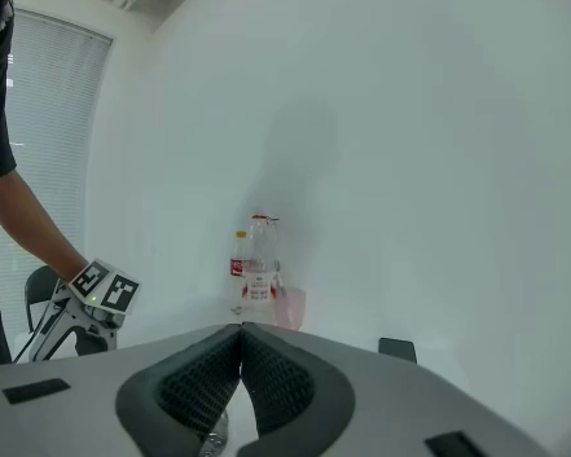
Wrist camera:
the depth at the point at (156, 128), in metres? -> 0.666m
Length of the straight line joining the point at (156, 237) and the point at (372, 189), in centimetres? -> 75.8cm
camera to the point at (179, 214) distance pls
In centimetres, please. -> 63.3cm
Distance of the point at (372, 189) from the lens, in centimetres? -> 42.8cm
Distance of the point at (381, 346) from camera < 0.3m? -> nope
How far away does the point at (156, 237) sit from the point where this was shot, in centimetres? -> 67.1cm
